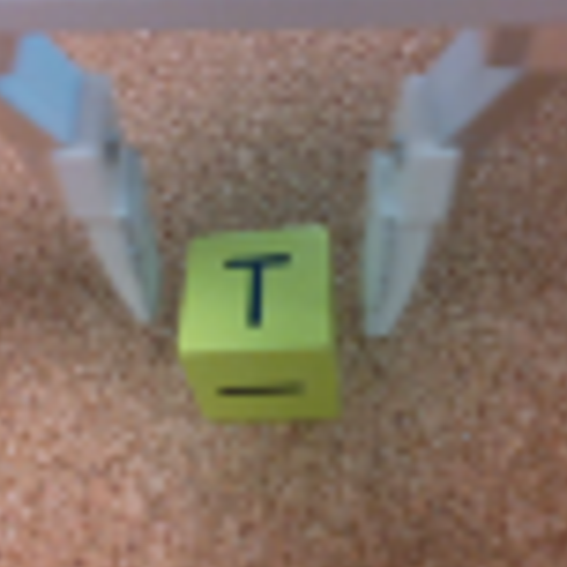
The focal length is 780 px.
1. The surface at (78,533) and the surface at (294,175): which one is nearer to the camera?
The surface at (78,533).
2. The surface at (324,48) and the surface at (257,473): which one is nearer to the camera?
The surface at (257,473).
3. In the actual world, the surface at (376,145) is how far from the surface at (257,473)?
4.6 inches.
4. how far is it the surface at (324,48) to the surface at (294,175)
2.5 inches.
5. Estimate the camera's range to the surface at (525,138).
9.8 inches.
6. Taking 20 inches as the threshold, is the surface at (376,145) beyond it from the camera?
Nope.
